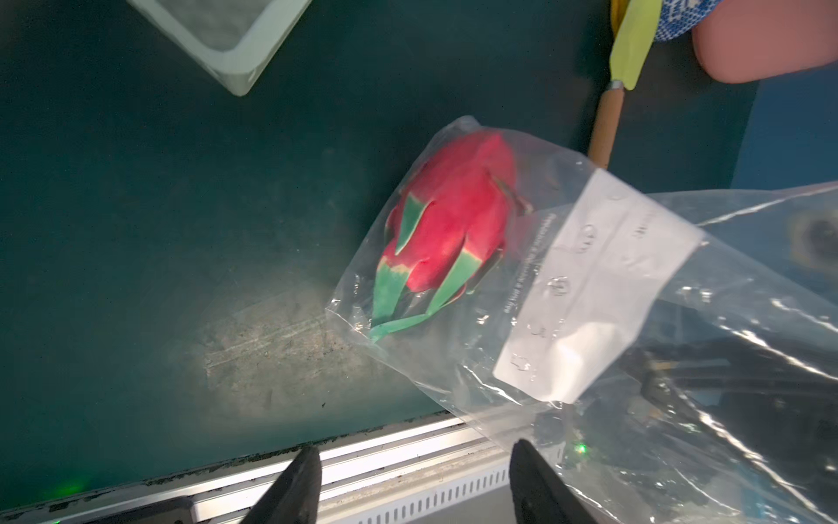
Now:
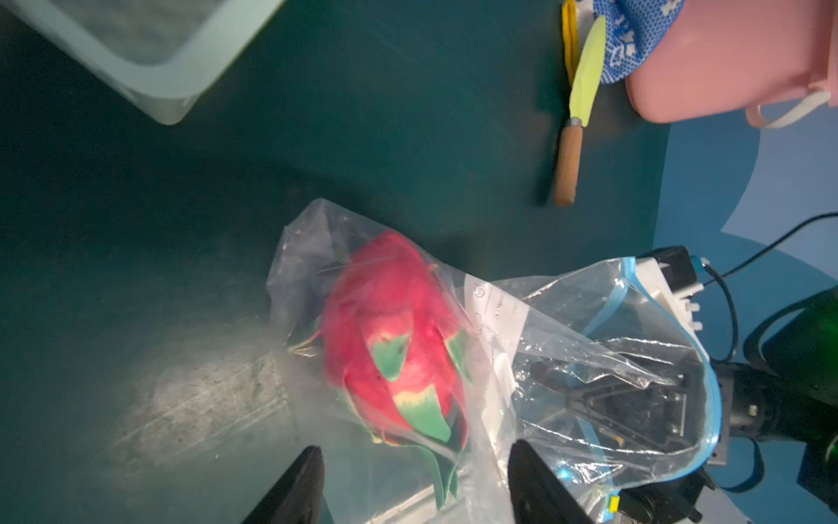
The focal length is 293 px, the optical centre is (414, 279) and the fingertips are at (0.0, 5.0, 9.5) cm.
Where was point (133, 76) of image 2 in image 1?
[216, 60]
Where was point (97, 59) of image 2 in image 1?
[193, 49]
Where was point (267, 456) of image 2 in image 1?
[302, 362]
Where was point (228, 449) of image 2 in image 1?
[273, 351]
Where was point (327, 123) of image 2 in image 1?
[359, 93]
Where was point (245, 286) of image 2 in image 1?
[291, 224]
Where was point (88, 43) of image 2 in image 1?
[188, 38]
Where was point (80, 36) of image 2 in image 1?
[183, 34]
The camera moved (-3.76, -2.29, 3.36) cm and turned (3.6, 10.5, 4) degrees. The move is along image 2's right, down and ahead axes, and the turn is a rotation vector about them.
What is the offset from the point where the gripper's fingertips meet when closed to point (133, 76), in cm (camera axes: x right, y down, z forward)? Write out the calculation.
In image 1: (216, 60)
Lens distortion: small
With the camera's turn undone = (216, 60) rotated by (-3.6, -10.5, -4) degrees = (121, 73)
Parallax in x = 121 - 133 = -12 px
Pixels from centre = 121 - 414 = -293 px
Depth = (focal length * move right - pixels from centre * move ahead) / parallax = (293 * (-3.76) - (-293) * 3.36) / (-12) = (-1101.68 - (-984.48)) / (-12) = -117.2 / (-12) = 9.8 cm
Right of the camera ~ -9.3 cm
Down from the camera ~ -6.4 cm
Offset = (right, down, depth) - fingertips = (-9.3, -6.4, 9.8) - (0.0, 5.0, 9.5) = (-9.3, -11.4, 0.3) cm
Would closing now pinch that exact spot? no
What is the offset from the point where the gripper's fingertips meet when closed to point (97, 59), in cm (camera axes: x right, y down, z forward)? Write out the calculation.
In image 1: (193, 49)
Lens distortion: small
With the camera's turn undone = (193, 49) rotated by (-3.6, -10.5, -4) degrees = (91, 59)
Parallax in x = 91 - 97 = -6 px, too small to triangulate
Depth ~ 9.0 cm
Right of the camera ~ -9.7 cm
Down from the camera ~ -6.4 cm
Offset = (right, down, depth) - fingertips = (-9.7, -6.4, 9.0) - (0.0, 5.0, 9.5) = (-9.7, -11.4, -0.5) cm
Would closing now pinch that exact spot? no
